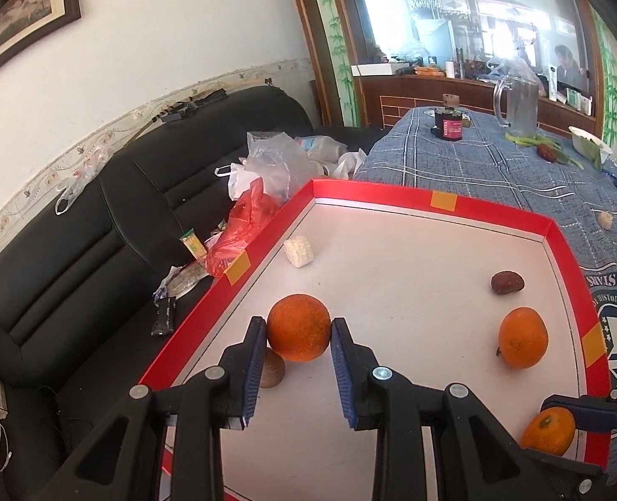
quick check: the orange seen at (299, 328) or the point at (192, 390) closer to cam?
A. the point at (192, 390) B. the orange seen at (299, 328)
A
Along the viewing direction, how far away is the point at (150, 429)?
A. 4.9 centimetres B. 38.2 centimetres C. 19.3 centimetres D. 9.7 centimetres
A
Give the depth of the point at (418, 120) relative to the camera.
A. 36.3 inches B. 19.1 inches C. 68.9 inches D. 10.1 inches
B
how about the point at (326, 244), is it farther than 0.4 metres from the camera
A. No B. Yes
A
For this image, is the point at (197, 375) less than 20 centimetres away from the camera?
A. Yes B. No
A
